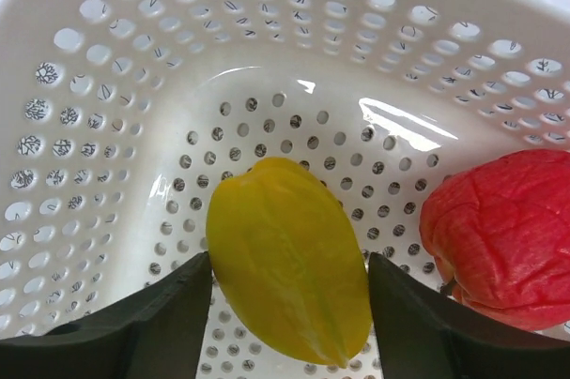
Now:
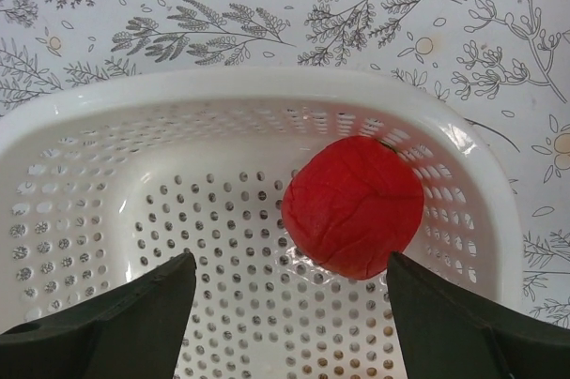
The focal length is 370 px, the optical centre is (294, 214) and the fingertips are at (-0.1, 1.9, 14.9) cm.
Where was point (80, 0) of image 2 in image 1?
out of view
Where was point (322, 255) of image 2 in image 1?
[508, 303]
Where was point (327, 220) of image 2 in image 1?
[544, 264]
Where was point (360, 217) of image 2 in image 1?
out of view
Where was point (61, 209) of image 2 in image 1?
[99, 97]
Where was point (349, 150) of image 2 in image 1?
out of view
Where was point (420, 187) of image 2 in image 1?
out of view
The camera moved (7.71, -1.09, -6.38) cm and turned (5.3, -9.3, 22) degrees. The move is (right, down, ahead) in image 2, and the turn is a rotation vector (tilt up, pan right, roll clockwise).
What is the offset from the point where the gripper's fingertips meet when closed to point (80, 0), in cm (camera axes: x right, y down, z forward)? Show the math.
Match in image 1: out of view, so can't triangulate
Depth: about 22.1 cm
Right of the camera: about -13.0 cm
Down from the camera: about -13.0 cm
Offset = (right, down, depth) - fingertips = (-13.0, -13.0, 22.1) - (-0.1, 1.9, 14.9) = (-12.9, -14.9, 7.2) cm
Would closing now pinch that exact spot? no
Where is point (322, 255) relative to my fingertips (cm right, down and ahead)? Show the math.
Match in image 1: (508, 303)
Lens distortion: small
Corrected for the turn = (508, 303) rotated by (-5.3, 9.3, -22) degrees = (630, 240)
Shift in x = 630 - 322 = 308 px
Pixels from centre = 630 - 294 = 336 px
Depth = (focal length * move right - pixels from centre * move ahead) / shift = (370 * 7.71 - 336 * (-6.38)) / 308 = (2852.7 - (-2143.68)) / 308 = 4996.38 / 308 = 16.2 cm
Right of the camera = (x - centre x) * depth / focal length = (322 - 294) * 16.2 / 370 = 1.2 cm
Down from the camera = (y - centre y) * depth / focal length = (255 - 214) * 16.2 / 370 = 1.8 cm
Offset = (right, down, depth) - fingertips = (1.2, 1.8, 16.2) - (-0.1, 1.9, 14.9) = (1.3, -0.1, 1.3) cm
Would closing now pinch that exact spot? maybe
